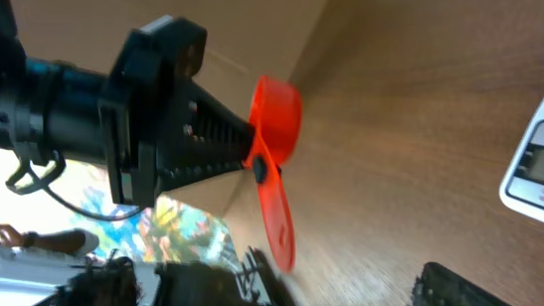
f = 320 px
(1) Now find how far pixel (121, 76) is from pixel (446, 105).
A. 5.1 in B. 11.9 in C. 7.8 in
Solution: B.
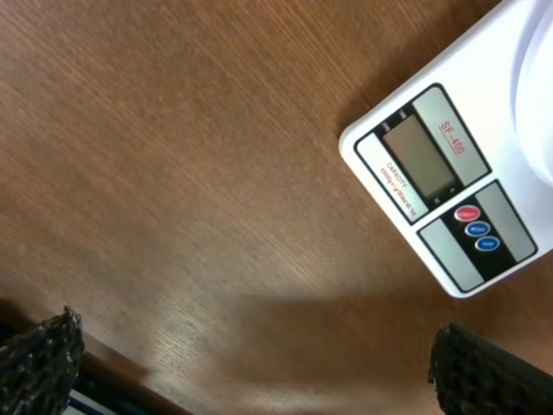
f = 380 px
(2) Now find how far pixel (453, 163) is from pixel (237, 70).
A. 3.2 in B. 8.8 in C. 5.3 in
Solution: C.
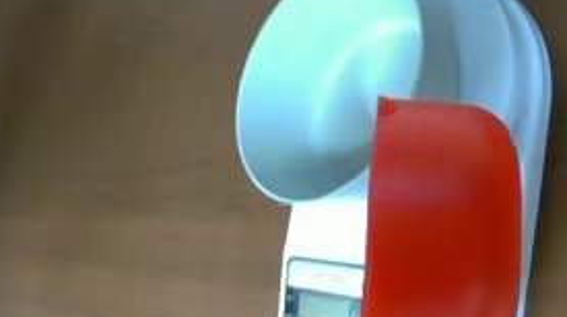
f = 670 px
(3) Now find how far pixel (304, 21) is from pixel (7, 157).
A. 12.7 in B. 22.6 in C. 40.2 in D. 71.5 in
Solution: B.
